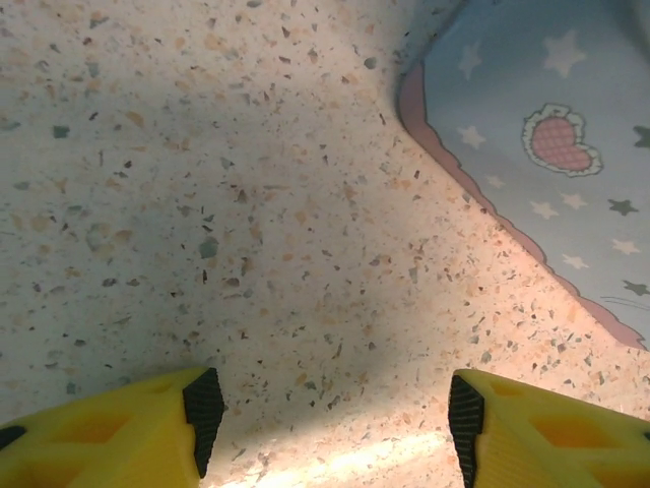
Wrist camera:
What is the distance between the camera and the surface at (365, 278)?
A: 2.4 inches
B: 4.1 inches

B

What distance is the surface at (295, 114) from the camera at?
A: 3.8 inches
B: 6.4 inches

A

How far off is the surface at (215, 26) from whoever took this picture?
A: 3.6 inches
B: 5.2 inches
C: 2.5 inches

A

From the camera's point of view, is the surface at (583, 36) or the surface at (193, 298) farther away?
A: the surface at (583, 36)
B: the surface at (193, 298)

B

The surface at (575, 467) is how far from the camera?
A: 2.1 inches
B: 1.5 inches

A

